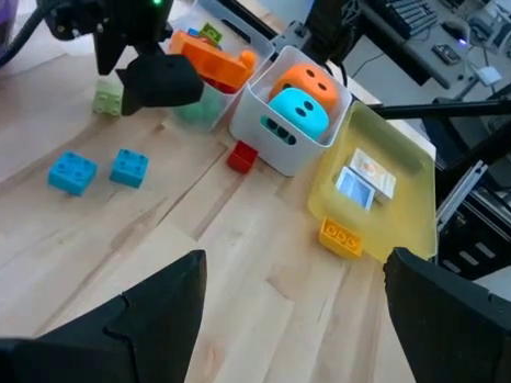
**Question:** Shifting my gaze from the red block at (243, 155) to the small blue block at (129, 168) in this shot, do my eyes move left or right?
a) right b) left
**Answer:** b) left

**Question:** On which side of the small blue block at (129, 168), right or left as the camera sees it, should a brace go so it doesn't tip when the gripper pushes it sideways?
a) right b) left
**Answer:** b) left

